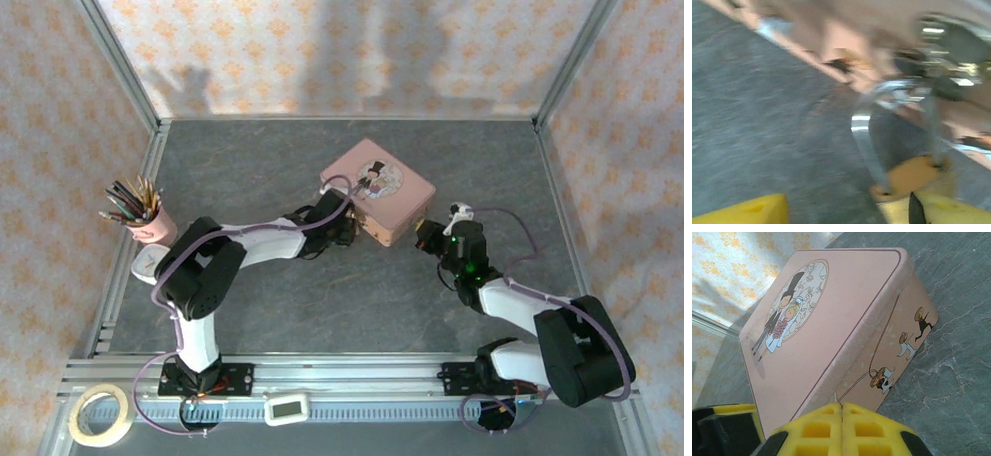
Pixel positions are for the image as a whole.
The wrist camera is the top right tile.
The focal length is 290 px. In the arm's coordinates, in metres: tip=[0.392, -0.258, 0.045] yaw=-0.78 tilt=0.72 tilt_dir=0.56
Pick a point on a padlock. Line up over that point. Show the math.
Padlock: at (903, 179)
Where the gripper would land: (832, 199)
Gap right in the image ≈ 0.023 m
Gap up in the image ≈ 0.008 m
Image right, in the arm's axes = (cos(yaw), sin(yaw)) = (cos(-0.78), sin(-0.78)) = (0.711, -0.703)
Image up, in the arm's axes = (-sin(yaw), cos(yaw)) = (0.703, 0.711)
Move = gap right · image right + gap up · image up = 0.023 · (0.711, -0.703) + 0.008 · (0.703, 0.711) = (0.022, -0.010) m
Target = tip + move = (0.392, -0.258) + (0.022, -0.010) = (0.414, -0.268) m
Length of the move = √(0.022² + (-0.010)²) = 0.024 m
Lined up to begin with (within 0.02 m)? 0.024 ≥ 0.02, so no
